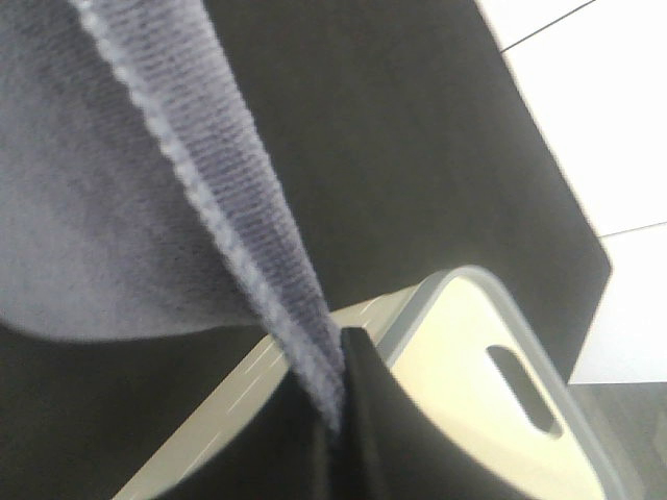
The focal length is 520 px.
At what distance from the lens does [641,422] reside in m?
1.906

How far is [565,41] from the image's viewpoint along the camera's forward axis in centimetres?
69.9

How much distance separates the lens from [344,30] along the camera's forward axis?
56.3 centimetres

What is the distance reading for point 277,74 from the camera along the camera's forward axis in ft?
1.629

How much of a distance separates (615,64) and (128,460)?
714mm

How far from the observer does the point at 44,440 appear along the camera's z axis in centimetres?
33.0

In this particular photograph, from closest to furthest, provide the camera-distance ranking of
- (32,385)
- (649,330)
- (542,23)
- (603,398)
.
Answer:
(32,385)
(542,23)
(649,330)
(603,398)

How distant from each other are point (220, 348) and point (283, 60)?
0.904 ft

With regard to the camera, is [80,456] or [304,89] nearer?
[80,456]

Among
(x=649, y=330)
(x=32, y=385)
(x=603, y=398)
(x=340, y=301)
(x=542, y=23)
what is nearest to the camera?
(x=32, y=385)

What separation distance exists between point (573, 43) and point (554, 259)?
0.292m

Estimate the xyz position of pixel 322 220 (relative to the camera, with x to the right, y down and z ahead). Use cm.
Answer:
(-1.1, -1.1, 49.6)

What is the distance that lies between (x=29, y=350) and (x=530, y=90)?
2.306 feet

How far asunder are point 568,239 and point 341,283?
0.439 meters

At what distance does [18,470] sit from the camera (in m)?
0.318

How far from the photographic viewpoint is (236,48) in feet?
1.550

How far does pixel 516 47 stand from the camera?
0.730m

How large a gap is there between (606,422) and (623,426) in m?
0.114

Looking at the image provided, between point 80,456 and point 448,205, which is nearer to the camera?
point 80,456

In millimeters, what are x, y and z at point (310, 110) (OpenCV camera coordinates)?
(-23, -119, 512)

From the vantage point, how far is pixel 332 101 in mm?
533

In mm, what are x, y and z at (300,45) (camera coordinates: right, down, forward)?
(-33, -186, 520)
